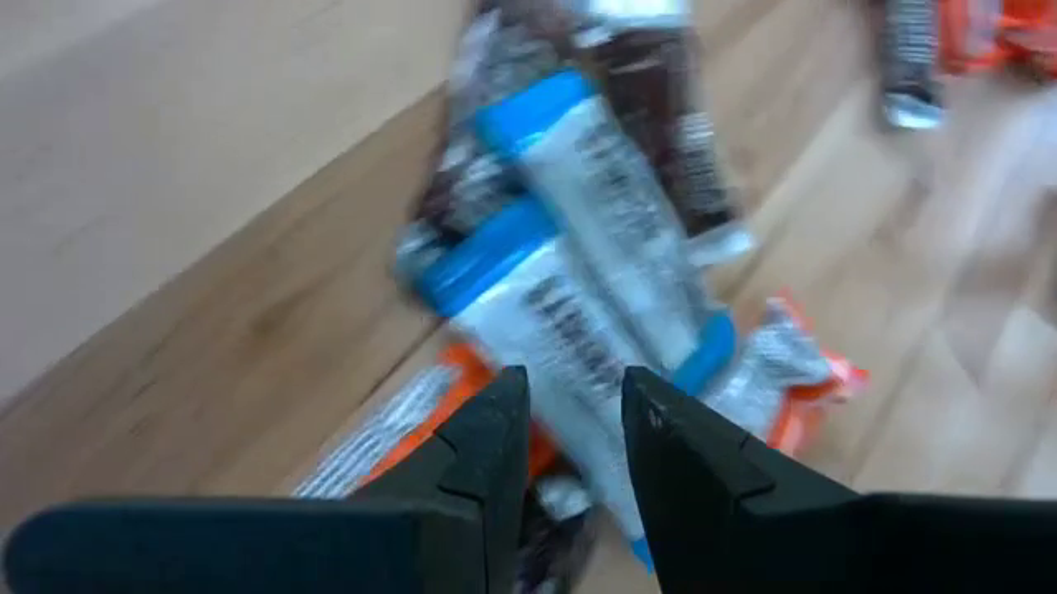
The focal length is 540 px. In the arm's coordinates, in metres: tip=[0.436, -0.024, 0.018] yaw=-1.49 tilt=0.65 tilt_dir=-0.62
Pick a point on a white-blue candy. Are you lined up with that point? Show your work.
White-blue candy: at (580, 388)
Where the gripper would land if lowered straight down: (559, 393)
Offset right in the picture ~ 0.005 m
Offset up in the picture ~ 0.001 m
Picture right, in the arm's axes = (cos(yaw), sin(yaw)) = (cos(-1.49), sin(-1.49)) = (0.081, -0.997)
Picture up, in the arm's axes = (-sin(yaw), cos(yaw)) = (0.997, 0.081)
Move = offset right * picture right + offset up * picture up = 0.005 * (0.081, -0.997) + 0.001 * (0.997, 0.081) = (0.001, -0.005) m
Target = tip + move = (0.436, -0.024) + (0.001, -0.005) = (0.437, -0.029) m
Length of the move = sqrt(0.001**2 + (-0.005)**2) = 0.005 m
Lined up (within 0.02 m)? 0.005 < 0.02, so yes
